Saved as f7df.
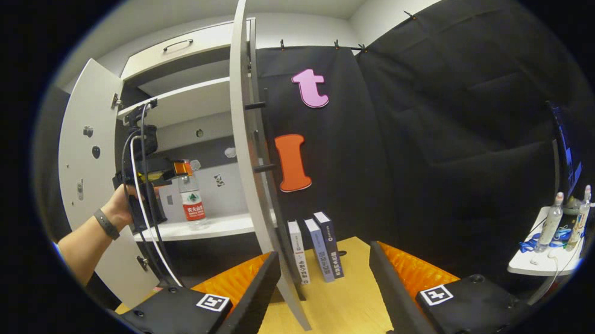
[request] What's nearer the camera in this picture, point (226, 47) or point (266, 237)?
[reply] point (266, 237)
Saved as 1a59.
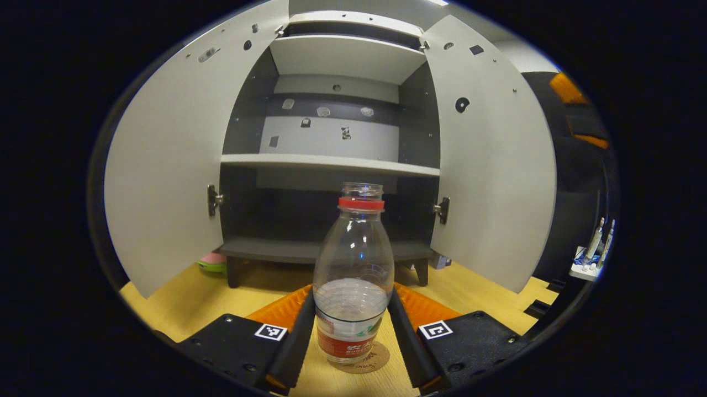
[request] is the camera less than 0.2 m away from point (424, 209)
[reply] no
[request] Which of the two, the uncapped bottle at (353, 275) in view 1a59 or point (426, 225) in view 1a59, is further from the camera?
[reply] point (426, 225) in view 1a59
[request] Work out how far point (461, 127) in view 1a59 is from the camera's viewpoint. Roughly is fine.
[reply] 0.28 m
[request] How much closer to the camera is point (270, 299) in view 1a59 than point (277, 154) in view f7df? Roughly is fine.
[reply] 0.68 m
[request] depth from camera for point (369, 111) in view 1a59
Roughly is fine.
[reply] 0.58 m
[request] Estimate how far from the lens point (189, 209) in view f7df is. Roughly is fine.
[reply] 0.54 m
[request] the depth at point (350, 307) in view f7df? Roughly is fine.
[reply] 0.45 m
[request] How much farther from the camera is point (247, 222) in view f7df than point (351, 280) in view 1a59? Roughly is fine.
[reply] 0.42 m
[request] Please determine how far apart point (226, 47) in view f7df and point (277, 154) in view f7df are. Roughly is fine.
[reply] 0.64 m
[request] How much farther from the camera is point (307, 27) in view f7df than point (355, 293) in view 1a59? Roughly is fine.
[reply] 1.62 m
